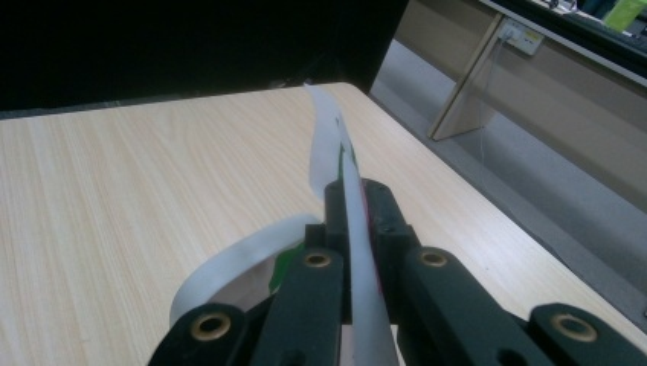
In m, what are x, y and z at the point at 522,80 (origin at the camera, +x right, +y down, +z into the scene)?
(0.859, -0.444, 1.419)

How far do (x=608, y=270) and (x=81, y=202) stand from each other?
1.956m

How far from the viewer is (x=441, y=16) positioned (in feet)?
5.084

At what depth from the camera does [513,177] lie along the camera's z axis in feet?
5.950

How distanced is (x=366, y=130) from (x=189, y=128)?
10.52 inches

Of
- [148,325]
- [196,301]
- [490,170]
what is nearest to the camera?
[196,301]

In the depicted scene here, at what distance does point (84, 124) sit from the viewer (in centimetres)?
38.5

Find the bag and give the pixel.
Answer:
[328, 130]

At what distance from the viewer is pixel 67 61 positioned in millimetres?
654

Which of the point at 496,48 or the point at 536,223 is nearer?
the point at 496,48

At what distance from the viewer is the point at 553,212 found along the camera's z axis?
5.544ft

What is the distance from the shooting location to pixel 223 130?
0.441 meters

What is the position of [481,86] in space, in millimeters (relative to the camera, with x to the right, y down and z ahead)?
(746, -458, 1557)

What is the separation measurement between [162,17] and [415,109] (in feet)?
5.161

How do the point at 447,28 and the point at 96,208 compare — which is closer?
the point at 96,208

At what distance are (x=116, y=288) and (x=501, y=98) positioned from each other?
1.666 m

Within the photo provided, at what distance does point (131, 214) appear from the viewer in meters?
0.320

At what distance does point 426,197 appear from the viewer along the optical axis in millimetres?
460
